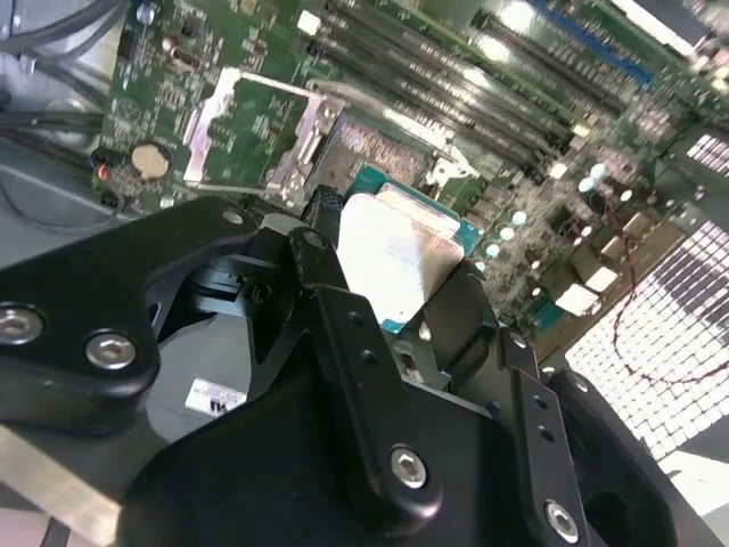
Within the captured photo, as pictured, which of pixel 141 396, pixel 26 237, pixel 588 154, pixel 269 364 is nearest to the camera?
pixel 141 396

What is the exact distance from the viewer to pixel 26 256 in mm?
220

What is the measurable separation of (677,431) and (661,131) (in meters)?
0.16

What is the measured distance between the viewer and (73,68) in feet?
0.81

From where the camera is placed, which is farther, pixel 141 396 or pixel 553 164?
pixel 553 164

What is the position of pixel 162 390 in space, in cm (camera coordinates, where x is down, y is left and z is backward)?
(5.3, 9.0, -20.2)

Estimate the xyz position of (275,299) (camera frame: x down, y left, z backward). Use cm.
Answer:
(0.7, 2.1, -10.8)

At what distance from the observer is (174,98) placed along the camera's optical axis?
24.0 centimetres

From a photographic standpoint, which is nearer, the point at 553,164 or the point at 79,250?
the point at 79,250

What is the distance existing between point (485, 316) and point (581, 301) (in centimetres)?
18.1

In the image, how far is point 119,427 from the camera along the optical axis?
6.0cm

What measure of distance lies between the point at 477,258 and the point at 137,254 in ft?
0.80

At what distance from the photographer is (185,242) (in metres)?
0.09

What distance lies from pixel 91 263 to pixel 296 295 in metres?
0.04

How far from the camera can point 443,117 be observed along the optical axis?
0.24 metres

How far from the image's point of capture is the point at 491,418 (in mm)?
92

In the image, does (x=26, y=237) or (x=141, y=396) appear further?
(x=26, y=237)

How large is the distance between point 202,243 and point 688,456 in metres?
0.21

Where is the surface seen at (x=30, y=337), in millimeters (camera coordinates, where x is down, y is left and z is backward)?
(8, 41, -55)

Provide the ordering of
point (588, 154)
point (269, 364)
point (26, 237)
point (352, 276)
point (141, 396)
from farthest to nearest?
point (588, 154) > point (26, 237) > point (352, 276) > point (269, 364) > point (141, 396)

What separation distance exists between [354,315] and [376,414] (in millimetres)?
24

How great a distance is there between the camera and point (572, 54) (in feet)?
0.74

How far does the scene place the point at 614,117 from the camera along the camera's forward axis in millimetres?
233
